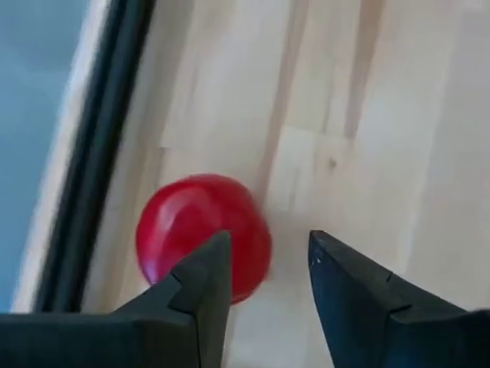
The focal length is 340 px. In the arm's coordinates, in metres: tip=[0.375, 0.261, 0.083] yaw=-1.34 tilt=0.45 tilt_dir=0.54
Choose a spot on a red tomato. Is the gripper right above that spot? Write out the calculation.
Red tomato: pixel (173, 232)
Going straight down, the gripper lands at: (283, 234)
Offset right in the picture ≈ -0.044 m
Offset up in the picture ≈ 0.003 m
Picture right, in the arm's axes = (cos(yaw), sin(yaw)) = (cos(-1.34), sin(-1.34)) = (0.229, -0.973)
Picture up, in the arm's axes = (-sin(yaw), cos(yaw)) = (0.973, 0.229)
Move = offset right · picture right + offset up · picture up = -0.044 · (0.229, -0.973) + 0.003 · (0.973, 0.229) = (-0.007, 0.043) m
Goal = tip + move = (0.375, 0.261) + (-0.007, 0.043) = (0.368, 0.304) m
Distance to move = √((-0.007)² + 0.043²) = 0.044 m
Lined up (within 0.02 m)? 0.044 ≥ 0.02, so no
